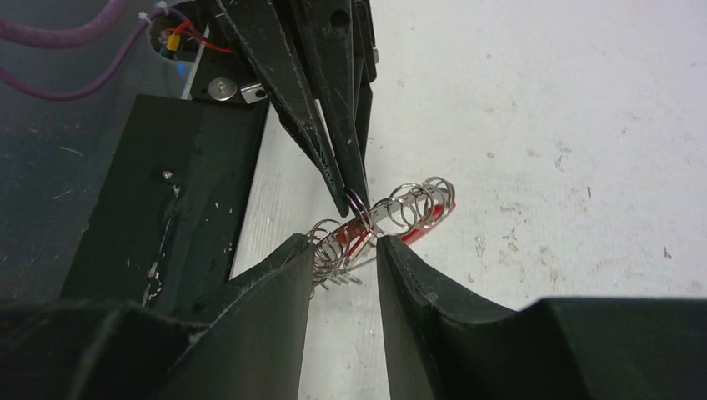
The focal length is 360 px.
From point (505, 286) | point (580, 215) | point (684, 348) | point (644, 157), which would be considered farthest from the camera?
point (644, 157)

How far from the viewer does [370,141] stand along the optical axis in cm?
38.1

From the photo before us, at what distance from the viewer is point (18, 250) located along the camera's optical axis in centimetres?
31.3

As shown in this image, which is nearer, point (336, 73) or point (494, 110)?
point (336, 73)

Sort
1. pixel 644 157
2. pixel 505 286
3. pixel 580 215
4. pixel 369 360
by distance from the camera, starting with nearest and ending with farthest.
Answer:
pixel 369 360 → pixel 505 286 → pixel 580 215 → pixel 644 157

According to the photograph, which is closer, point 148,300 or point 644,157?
point 148,300

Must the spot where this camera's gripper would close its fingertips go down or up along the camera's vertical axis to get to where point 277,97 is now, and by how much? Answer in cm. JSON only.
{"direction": "up", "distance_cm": 6.2}

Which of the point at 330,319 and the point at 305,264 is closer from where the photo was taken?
the point at 305,264

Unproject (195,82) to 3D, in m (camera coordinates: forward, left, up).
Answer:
(0.383, 0.165, 0.124)

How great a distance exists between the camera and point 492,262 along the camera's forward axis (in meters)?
0.342

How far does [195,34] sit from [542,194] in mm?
408

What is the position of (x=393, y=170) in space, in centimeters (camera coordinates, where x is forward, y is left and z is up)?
(37.0, -4.3, 2.9)

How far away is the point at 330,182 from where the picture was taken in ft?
0.539

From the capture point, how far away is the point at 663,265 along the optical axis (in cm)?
35.4

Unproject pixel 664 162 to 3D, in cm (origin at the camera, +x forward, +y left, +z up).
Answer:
(39.8, -34.8, 4.1)

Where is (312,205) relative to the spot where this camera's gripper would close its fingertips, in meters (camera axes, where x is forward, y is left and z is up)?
(0.201, 0.034, 0.012)

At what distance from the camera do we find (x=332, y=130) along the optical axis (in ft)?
0.506

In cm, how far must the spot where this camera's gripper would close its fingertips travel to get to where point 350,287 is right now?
18.5

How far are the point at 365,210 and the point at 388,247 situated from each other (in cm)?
4.7

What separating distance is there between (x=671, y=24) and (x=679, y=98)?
4.87 inches

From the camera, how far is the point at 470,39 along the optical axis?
0.443m

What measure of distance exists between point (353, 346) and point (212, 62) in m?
0.327

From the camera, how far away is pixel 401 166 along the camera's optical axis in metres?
0.373

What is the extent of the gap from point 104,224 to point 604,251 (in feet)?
1.567

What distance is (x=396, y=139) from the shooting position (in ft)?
1.260

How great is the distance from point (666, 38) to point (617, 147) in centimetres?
20.1

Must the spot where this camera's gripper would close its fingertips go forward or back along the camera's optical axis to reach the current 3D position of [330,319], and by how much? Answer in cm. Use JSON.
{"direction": "forward", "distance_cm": 16.4}
